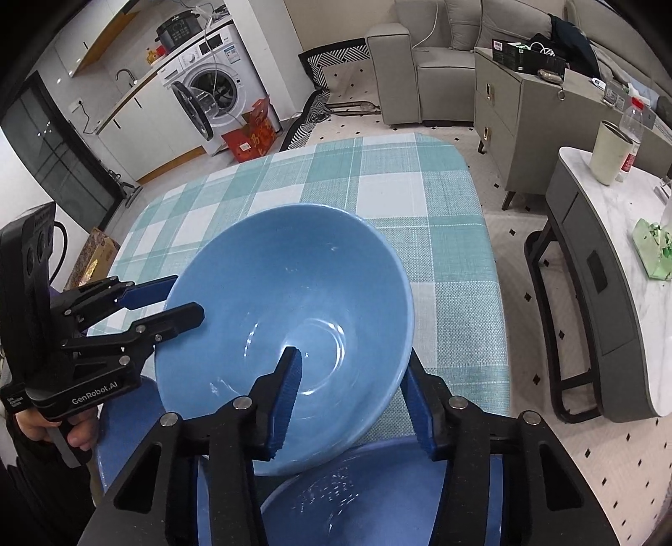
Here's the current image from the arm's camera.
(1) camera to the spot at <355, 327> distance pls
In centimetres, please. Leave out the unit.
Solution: 17
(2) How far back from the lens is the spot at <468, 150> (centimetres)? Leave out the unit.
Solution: 92
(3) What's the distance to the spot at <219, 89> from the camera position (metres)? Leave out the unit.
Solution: 1.04
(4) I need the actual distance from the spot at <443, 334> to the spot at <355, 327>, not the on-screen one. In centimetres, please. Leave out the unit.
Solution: 7
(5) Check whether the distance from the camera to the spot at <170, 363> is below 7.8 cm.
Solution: no
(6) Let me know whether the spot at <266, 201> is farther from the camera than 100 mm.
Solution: yes
